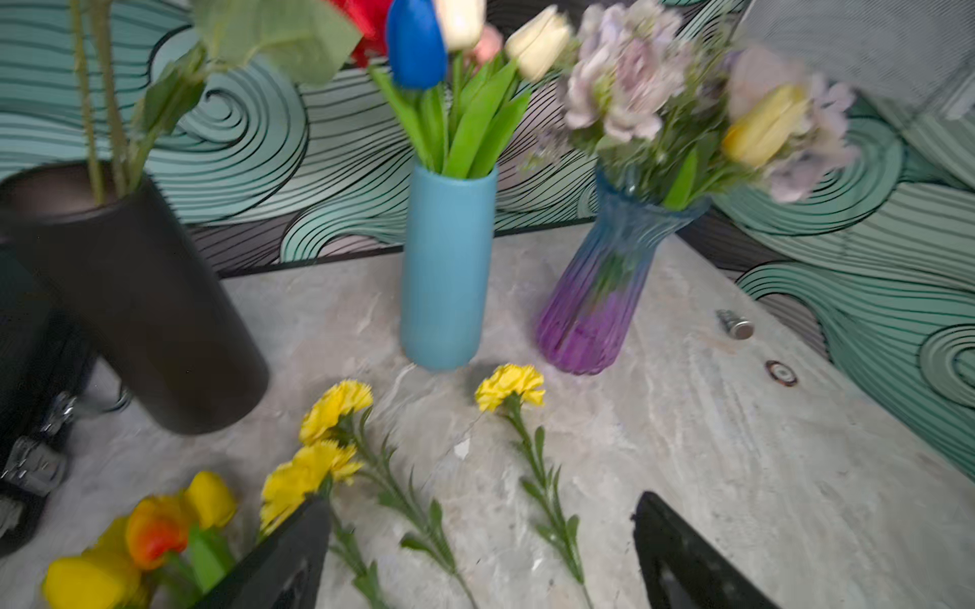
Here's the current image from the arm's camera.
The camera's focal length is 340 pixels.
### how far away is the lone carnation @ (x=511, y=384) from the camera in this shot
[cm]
35.7 cm

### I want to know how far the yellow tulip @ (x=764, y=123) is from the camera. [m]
0.216 m

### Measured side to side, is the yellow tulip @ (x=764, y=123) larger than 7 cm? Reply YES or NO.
NO

